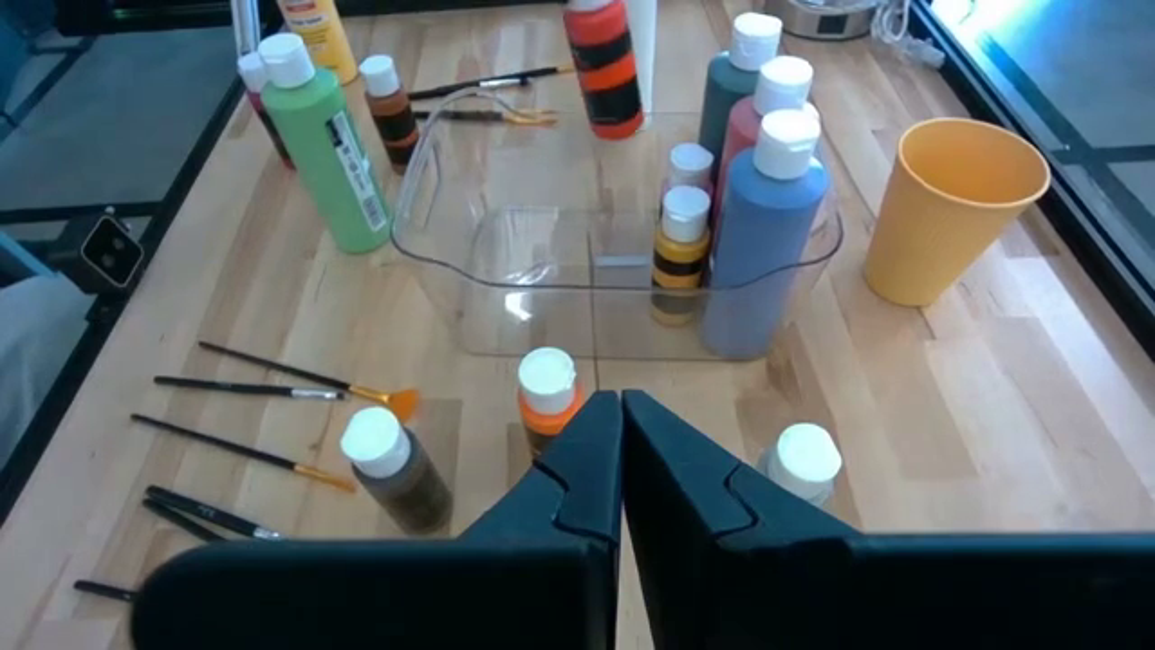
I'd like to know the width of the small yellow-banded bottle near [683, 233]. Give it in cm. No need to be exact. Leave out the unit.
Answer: 3
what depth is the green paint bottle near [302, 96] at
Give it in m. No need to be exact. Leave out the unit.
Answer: 0.37
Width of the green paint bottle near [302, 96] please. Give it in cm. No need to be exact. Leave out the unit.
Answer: 5
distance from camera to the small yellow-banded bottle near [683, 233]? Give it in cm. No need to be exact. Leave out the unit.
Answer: 35
